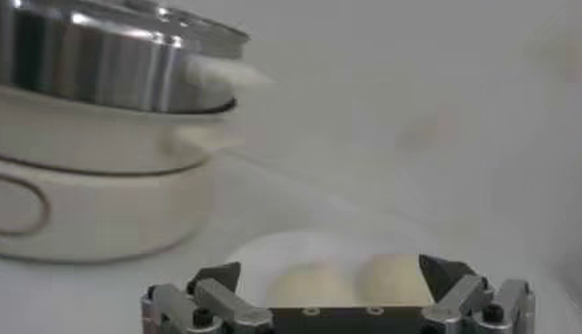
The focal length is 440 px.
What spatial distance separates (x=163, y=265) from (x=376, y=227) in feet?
1.267

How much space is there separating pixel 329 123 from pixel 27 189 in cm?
47.1

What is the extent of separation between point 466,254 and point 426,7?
375 millimetres

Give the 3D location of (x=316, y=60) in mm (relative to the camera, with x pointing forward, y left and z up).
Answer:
(701, -41, 169)

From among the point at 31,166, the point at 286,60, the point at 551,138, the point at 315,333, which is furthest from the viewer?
the point at 286,60

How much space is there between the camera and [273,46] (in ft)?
2.344

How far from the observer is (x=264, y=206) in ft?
2.003

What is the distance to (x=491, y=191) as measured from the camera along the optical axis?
0.654 metres

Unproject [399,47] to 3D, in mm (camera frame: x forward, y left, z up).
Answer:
(661, -165, 182)

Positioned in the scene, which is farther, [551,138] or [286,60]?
[286,60]

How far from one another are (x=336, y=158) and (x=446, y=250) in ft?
0.725

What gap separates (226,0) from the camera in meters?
0.730

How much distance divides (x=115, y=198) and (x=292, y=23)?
0.465 meters

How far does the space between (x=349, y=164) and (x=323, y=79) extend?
0.468ft

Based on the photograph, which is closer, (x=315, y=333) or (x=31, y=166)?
(x=315, y=333)

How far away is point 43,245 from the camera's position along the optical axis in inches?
13.13

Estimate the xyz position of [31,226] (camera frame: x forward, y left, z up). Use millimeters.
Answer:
(322, 185, -43)

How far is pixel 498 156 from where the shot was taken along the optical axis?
0.643 m

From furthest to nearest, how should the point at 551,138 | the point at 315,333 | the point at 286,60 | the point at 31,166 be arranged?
the point at 286,60 > the point at 551,138 > the point at 31,166 > the point at 315,333

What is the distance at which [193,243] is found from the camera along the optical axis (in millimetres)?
455

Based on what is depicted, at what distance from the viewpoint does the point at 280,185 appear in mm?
704

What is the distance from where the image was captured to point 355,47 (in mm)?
683
